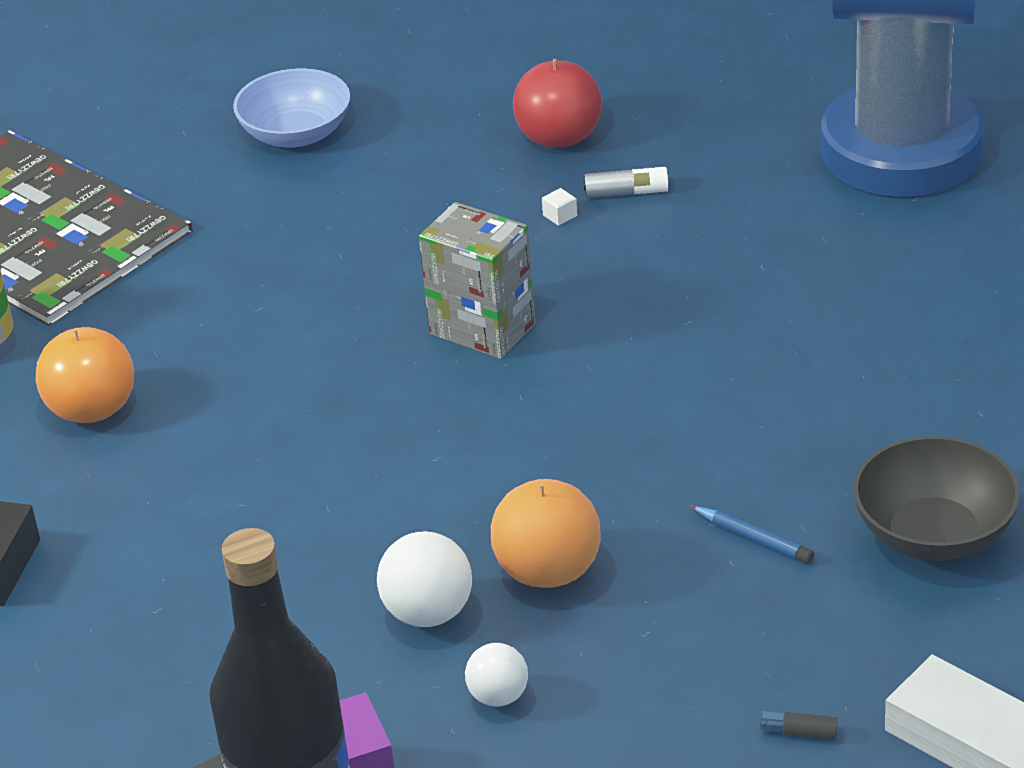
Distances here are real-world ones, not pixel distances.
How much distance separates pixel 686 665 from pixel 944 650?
177 millimetres

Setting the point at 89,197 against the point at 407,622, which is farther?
the point at 89,197

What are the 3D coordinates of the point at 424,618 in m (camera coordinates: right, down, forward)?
(-0.061, 0.163, 1.853)

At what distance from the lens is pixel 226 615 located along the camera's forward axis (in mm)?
1908

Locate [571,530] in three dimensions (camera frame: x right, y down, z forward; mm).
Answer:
(42, 102, 1864)

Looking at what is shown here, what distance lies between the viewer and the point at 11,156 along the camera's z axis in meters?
2.365

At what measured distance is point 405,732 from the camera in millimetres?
1808

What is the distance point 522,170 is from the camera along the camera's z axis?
7.589ft

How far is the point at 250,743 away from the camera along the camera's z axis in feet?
5.140

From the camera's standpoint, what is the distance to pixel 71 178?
233.2 centimetres

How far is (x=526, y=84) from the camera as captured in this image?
2.303 m

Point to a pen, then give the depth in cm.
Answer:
(757,534), 192.2 cm

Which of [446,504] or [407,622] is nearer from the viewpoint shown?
[407,622]

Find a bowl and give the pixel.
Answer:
(292, 106)

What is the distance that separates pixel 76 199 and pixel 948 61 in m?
0.752

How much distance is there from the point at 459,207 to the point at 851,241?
336 mm

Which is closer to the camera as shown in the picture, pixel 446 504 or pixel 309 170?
pixel 446 504

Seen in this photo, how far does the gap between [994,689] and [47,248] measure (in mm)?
921

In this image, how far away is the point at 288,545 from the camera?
1.961m
